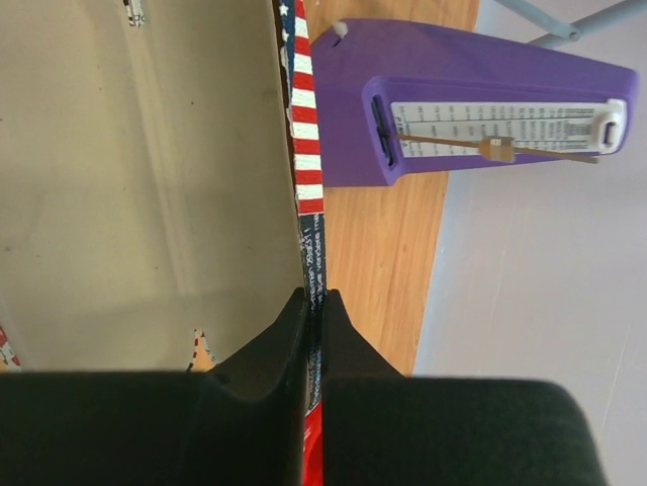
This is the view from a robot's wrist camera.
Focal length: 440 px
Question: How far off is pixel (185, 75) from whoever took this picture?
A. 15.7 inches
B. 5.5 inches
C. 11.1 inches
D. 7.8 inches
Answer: B

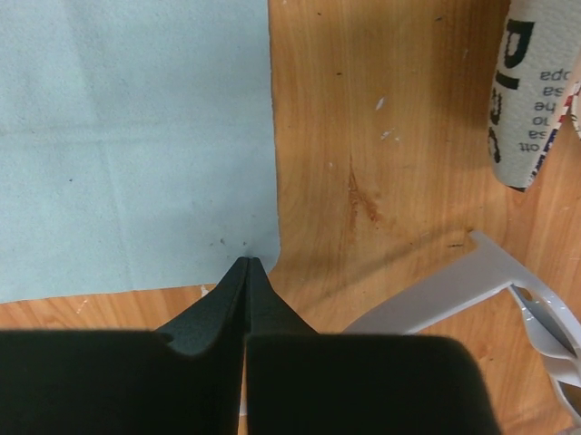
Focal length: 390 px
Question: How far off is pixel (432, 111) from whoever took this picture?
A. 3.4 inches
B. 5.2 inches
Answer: B

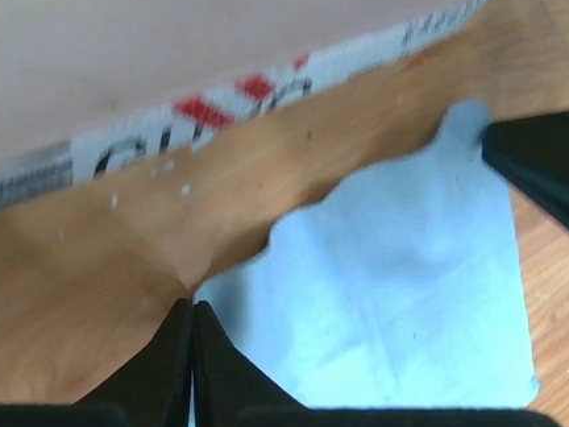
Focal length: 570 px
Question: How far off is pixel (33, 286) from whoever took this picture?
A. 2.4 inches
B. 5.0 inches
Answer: B

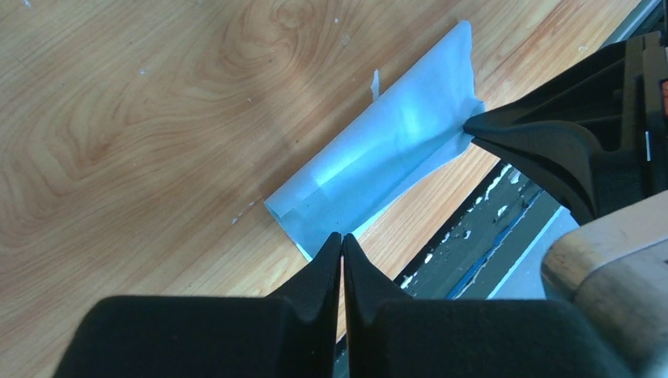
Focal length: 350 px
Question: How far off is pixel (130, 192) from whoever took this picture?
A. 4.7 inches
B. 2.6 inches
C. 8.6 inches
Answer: A

